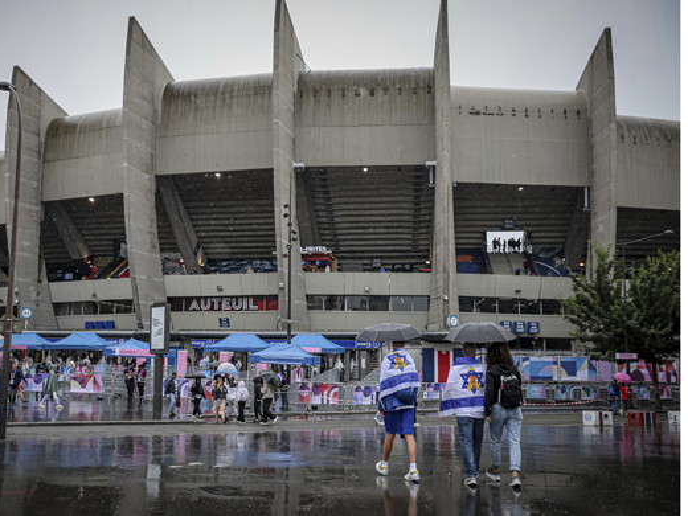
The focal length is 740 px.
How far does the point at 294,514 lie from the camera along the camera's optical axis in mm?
6700

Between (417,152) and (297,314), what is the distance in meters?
11.8

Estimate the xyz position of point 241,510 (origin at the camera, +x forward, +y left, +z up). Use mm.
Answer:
(6902, 959, -2358)

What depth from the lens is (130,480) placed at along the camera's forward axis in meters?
8.73

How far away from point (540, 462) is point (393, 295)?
33.0 metres

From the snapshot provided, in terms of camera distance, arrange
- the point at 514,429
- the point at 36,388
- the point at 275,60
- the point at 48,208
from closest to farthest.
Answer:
the point at 514,429 → the point at 36,388 → the point at 275,60 → the point at 48,208

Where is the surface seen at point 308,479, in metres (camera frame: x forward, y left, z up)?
(9.00, 0.43, -2.69)

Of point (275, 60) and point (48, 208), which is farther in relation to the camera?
point (48, 208)

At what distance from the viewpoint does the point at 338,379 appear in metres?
31.9

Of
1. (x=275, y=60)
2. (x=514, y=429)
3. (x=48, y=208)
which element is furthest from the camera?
(x=48, y=208)

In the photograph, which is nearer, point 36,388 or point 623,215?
point 36,388

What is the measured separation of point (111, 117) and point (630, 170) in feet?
105

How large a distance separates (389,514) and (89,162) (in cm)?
4282

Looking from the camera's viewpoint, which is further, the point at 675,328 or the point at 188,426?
the point at 675,328

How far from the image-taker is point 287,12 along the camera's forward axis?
42004 mm

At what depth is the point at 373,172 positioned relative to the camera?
45341 millimetres

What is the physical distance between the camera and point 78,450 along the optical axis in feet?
41.2

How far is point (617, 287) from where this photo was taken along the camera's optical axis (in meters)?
31.6

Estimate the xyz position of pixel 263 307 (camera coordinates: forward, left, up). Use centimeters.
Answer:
(4433, 480, -297)

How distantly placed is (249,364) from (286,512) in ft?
73.7

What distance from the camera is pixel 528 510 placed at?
718cm

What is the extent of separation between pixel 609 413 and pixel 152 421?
12062 mm

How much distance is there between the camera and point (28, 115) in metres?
45.5
